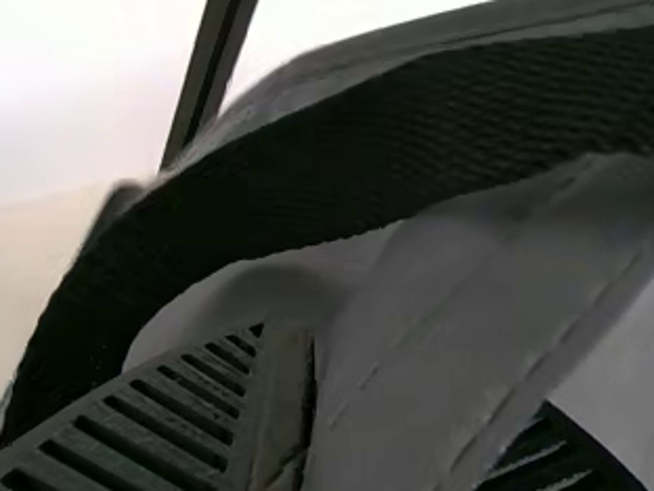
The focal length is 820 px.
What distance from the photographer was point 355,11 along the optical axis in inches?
26.05

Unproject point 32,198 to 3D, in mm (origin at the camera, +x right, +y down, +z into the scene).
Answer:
(-223, -35, 638)

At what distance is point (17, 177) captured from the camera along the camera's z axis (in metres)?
0.61

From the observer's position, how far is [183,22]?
56.8 cm

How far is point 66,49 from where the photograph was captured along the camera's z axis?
0.54 metres

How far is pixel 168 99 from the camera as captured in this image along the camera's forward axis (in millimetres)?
629

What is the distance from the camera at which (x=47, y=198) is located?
0.65 m

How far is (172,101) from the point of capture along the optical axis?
0.63 meters

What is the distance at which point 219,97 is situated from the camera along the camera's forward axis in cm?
65.4

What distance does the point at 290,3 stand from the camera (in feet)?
2.01
